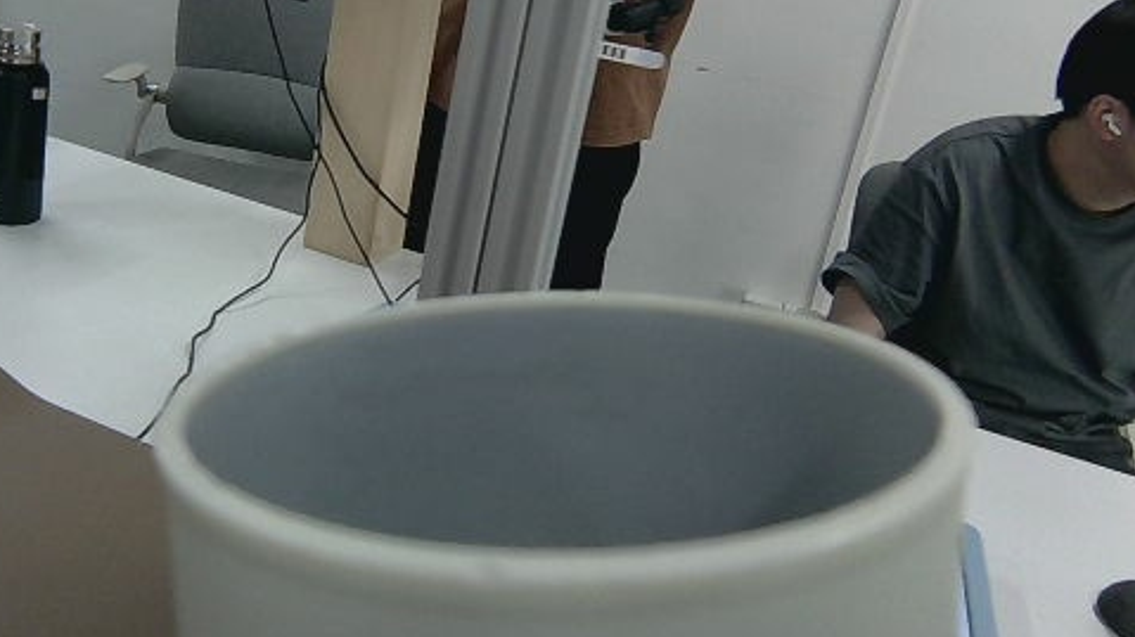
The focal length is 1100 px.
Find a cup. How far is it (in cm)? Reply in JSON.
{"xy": [522, 531], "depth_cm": 17.9}
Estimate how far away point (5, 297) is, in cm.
109.6
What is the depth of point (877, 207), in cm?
154.0
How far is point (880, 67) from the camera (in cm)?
225.8
